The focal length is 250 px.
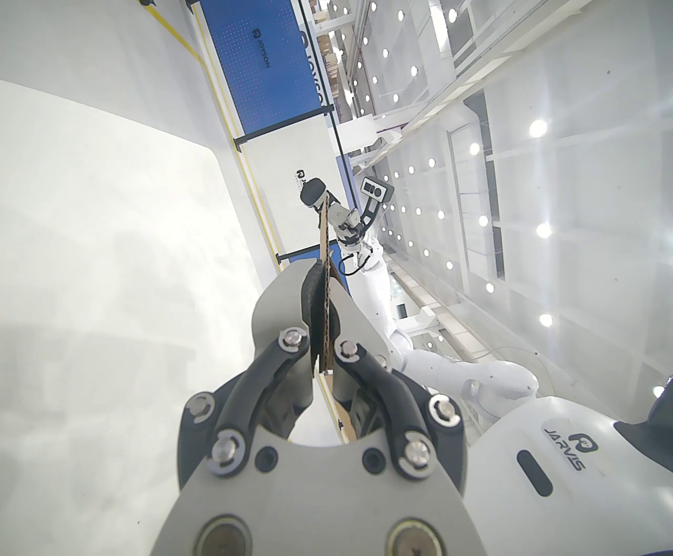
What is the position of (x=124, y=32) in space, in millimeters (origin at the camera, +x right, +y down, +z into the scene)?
(-1156, -1467, 1307)

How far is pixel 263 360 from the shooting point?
0.08 m

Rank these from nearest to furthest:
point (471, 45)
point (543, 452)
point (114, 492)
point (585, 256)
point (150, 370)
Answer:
point (114, 492)
point (150, 370)
point (543, 452)
point (585, 256)
point (471, 45)

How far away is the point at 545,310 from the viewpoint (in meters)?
3.93

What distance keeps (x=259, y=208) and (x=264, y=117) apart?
1.01m

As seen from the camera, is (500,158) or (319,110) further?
(500,158)

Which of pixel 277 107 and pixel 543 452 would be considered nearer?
pixel 543 452

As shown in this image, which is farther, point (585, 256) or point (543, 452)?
point (585, 256)

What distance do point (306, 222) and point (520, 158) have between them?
359.4 centimetres

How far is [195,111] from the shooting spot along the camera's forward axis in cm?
203.0

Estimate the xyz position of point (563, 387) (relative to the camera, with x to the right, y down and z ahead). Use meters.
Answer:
(3.876, 1.670, 3.764)

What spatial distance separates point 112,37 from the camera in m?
1.19

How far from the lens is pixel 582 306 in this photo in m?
3.35

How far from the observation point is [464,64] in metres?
3.96

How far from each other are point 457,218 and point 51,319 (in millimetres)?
6221

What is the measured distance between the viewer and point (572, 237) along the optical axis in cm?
330.4

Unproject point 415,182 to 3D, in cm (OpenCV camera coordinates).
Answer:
(243.5, -259.1, 647.3)

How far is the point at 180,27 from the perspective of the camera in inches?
82.69

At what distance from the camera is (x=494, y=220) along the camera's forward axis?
15.186 feet

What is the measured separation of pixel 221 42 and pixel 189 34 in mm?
383

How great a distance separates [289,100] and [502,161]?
3.69 meters

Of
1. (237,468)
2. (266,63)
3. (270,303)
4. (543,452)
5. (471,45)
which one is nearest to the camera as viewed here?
(237,468)

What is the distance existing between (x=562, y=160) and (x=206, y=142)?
4459mm
